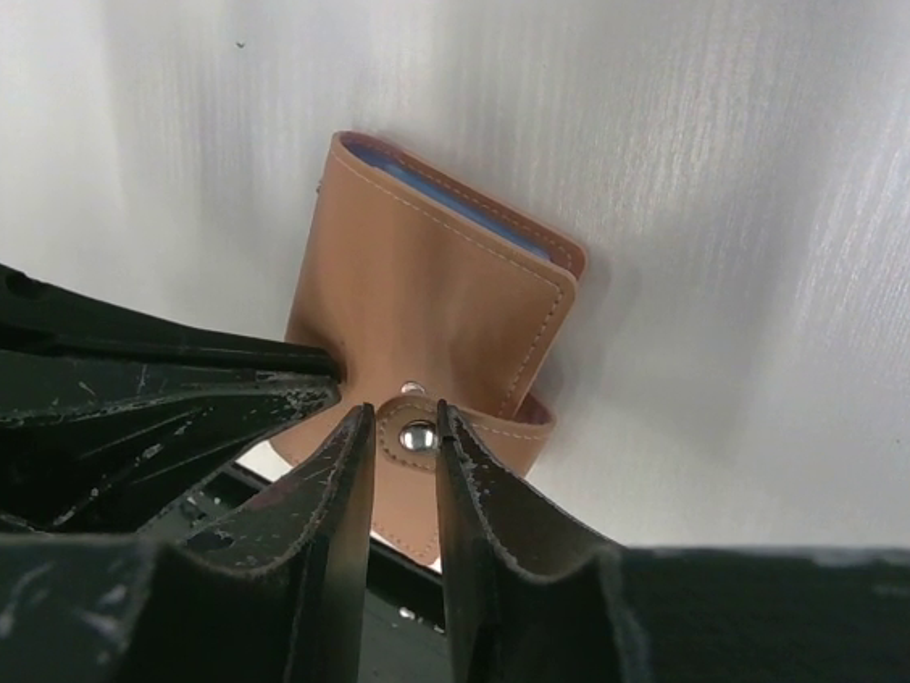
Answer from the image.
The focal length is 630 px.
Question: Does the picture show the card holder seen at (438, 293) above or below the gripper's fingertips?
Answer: The card holder seen at (438, 293) appears above the gripper's fingertips in the picture.

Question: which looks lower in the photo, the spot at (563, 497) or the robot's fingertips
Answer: The spot at (563, 497) is lower in the photo.

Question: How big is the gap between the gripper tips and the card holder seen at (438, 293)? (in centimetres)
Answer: Distance from the claw tips to the card holder seen at (438, 293) is estimated at 3 centimeters.

